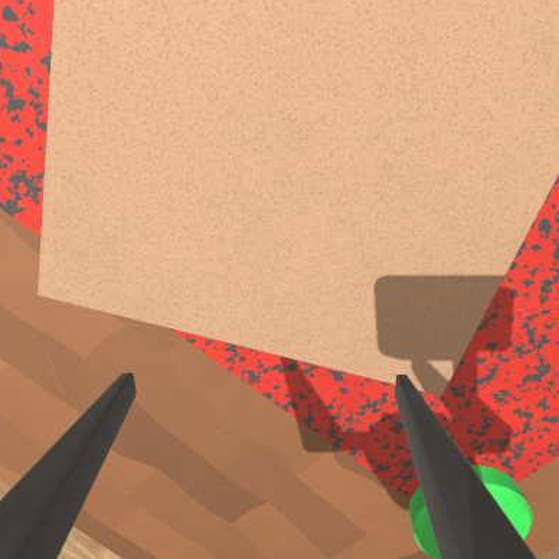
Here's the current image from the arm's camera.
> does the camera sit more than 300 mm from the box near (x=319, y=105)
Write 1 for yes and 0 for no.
0
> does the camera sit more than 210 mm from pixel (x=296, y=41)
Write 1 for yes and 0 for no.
0
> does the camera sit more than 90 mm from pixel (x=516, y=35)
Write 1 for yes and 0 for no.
1
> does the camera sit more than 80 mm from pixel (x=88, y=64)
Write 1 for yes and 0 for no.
1
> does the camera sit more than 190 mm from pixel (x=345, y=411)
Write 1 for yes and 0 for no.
1
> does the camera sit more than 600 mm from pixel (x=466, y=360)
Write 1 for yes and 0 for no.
0
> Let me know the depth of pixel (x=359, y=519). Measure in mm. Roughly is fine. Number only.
359
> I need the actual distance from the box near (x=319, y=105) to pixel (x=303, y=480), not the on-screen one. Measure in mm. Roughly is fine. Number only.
281
